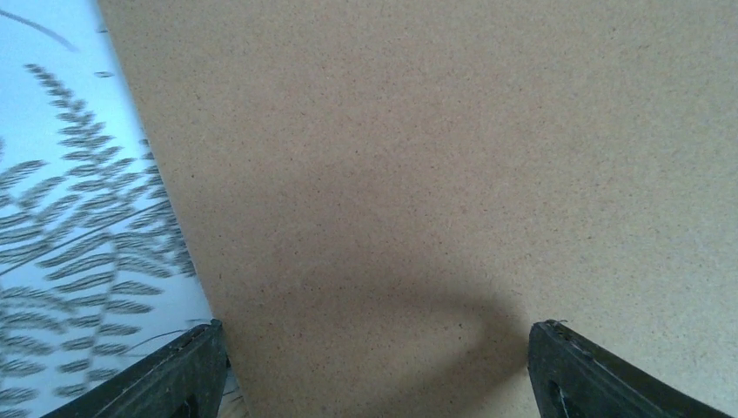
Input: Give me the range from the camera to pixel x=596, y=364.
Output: 7 cm.
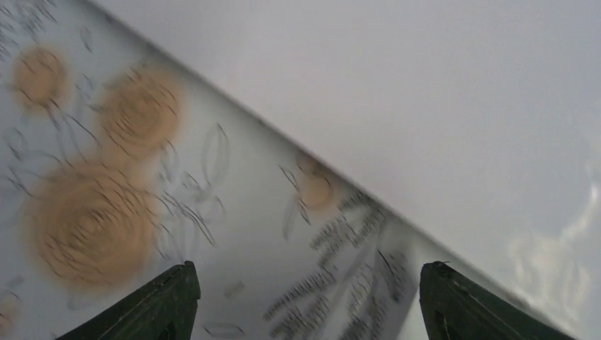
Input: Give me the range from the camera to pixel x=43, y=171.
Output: 11 cm.
